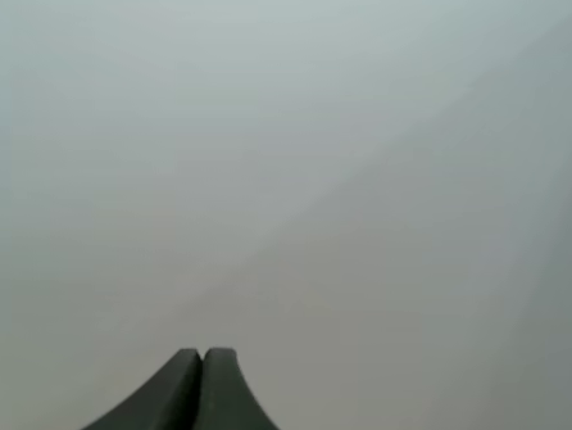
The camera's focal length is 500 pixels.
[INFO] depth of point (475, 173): 49.4cm
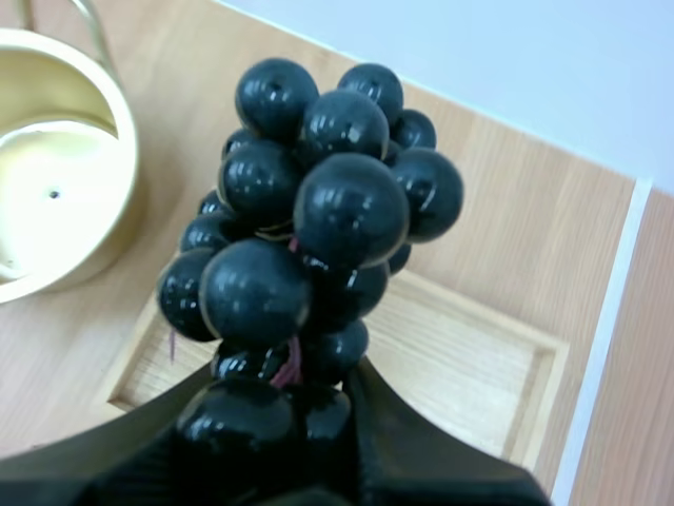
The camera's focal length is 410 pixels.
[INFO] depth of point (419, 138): 11.1cm
